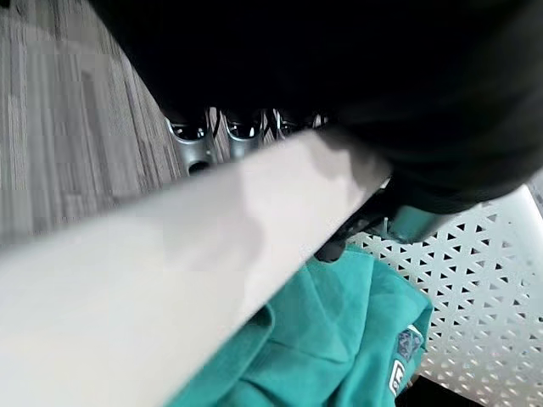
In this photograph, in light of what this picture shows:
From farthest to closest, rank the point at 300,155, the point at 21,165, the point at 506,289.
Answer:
the point at 21,165 > the point at 506,289 > the point at 300,155

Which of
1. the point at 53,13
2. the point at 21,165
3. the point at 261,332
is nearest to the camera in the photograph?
the point at 261,332

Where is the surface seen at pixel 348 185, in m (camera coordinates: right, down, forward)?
(0.020, -0.010, 0.076)

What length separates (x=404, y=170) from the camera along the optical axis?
7.3 centimetres

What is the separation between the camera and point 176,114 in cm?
9.2

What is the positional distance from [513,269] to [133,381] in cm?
24.1

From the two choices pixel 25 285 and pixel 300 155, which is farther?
pixel 300 155

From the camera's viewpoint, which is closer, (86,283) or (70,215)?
(86,283)

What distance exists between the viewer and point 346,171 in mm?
76

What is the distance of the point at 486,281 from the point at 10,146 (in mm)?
801

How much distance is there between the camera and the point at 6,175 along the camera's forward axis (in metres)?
0.510

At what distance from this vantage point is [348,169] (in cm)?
7.6

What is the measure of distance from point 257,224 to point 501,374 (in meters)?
0.312

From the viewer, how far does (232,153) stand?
11.9 centimetres

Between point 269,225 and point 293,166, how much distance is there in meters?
0.017

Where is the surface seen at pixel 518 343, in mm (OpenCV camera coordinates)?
(201, 104, 219)

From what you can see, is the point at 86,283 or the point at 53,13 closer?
the point at 86,283

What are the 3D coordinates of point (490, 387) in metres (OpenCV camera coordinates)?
(0.206, 0.163, 0.255)

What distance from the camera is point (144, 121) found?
0.788 meters

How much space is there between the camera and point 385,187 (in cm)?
9.2

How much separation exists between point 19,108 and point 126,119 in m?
0.228

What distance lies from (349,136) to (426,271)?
7.91 inches

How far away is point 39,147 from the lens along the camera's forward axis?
56.8 centimetres
